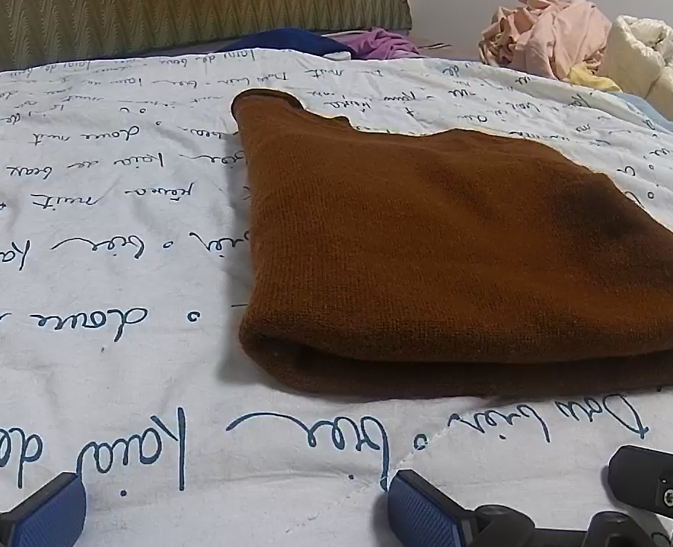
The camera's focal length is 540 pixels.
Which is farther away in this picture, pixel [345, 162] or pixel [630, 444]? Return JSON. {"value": "pixel [345, 162]"}
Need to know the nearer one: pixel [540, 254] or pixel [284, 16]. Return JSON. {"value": "pixel [540, 254]"}
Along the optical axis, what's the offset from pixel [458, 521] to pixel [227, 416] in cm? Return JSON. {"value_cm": 6.0}
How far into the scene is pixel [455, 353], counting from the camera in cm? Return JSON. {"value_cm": 17.6}
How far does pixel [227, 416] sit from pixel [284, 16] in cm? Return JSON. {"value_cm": 169.6}
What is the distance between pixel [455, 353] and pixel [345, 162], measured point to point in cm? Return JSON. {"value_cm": 12.3}
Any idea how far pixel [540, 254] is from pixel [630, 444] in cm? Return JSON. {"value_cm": 8.6}
